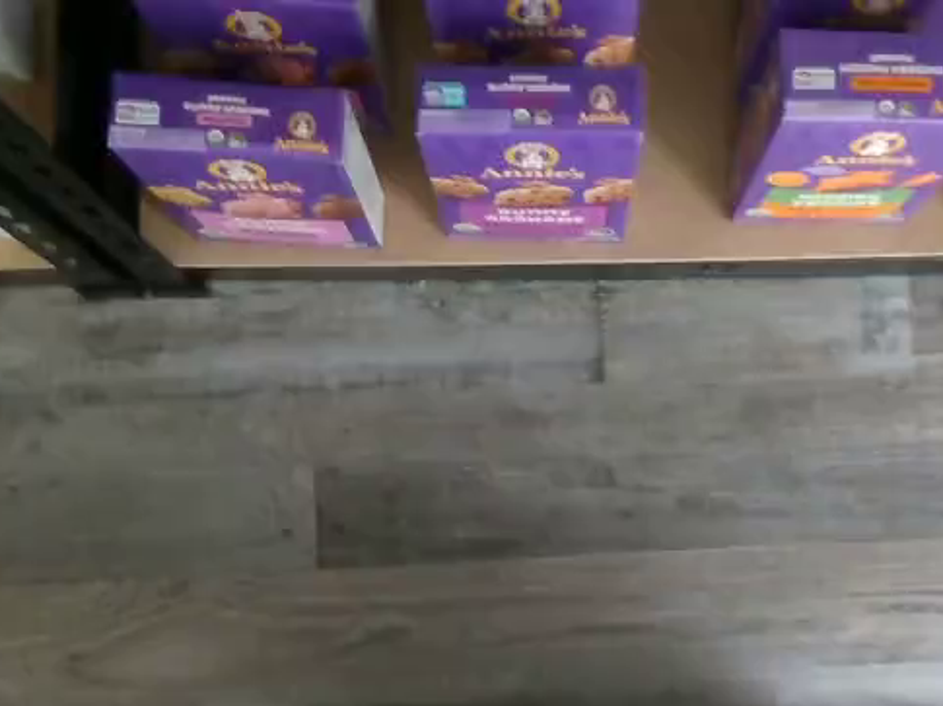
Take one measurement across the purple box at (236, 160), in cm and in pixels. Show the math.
Physical size ≈ 17.2 cm
Edge pixels: (116, 151), (375, 172)
Size in pixels = sqrt((375 - 116)^2 + (172 - 151)^2) = 260 px
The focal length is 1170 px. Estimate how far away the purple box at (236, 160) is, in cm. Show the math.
Depth = focal length * physical size / size in pixels = 1170 * 17.2 / 260 = 77.4 cm
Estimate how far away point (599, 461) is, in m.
0.969
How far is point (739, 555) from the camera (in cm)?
96.5
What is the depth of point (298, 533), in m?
0.952
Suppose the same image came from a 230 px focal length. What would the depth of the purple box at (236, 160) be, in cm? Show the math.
Depth = focal length * physical size / size in pixels = 230 * 17.2 / 260 = 15.2 cm
